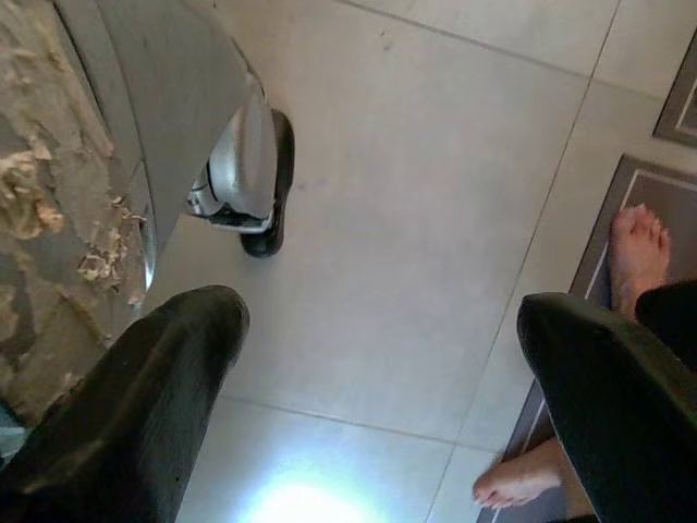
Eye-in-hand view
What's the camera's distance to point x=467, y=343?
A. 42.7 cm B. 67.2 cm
B.
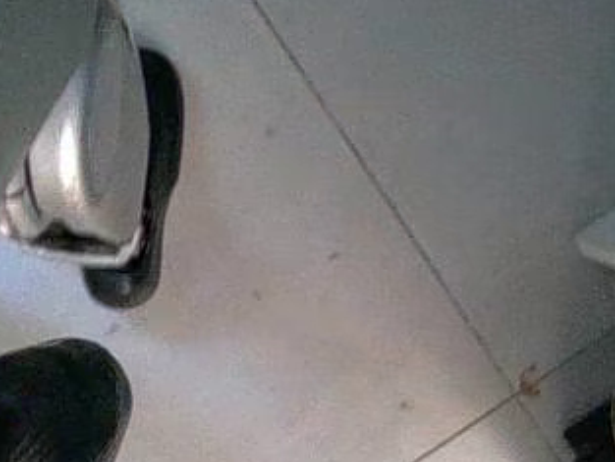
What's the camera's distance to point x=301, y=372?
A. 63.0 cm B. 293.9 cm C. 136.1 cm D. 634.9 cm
A.
